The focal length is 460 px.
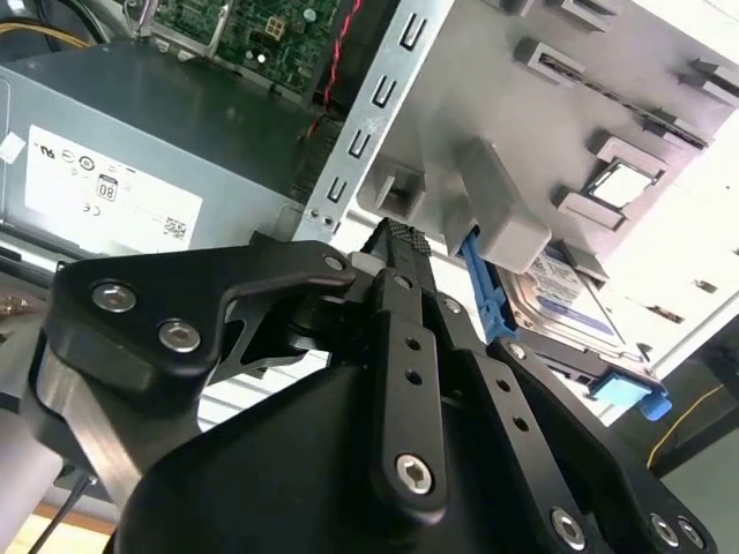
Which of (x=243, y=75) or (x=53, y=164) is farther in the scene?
(x=243, y=75)

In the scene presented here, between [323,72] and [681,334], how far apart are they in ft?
1.436

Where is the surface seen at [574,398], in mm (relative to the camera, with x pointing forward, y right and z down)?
(105, 48, 29)

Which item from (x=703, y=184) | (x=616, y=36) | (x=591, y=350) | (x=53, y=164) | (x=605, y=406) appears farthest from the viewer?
(x=605, y=406)

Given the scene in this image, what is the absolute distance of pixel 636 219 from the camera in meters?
0.371

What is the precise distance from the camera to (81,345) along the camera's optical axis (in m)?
0.067

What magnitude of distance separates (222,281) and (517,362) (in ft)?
0.233

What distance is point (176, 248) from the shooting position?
22.8cm

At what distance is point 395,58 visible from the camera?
0.162 metres

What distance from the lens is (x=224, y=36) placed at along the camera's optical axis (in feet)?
0.973

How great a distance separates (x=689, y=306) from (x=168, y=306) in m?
0.483

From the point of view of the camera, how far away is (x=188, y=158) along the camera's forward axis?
7.96 inches

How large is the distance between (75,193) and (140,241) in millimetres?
35

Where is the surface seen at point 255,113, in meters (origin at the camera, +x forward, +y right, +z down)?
(0.274, -0.067, -0.097)

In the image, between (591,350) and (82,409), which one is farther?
(591,350)

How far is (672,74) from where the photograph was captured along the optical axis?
0.311 metres

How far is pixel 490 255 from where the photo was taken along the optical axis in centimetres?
23.6

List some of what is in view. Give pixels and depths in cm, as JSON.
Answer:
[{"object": "disk", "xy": [568, 299], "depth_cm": 30.3}]
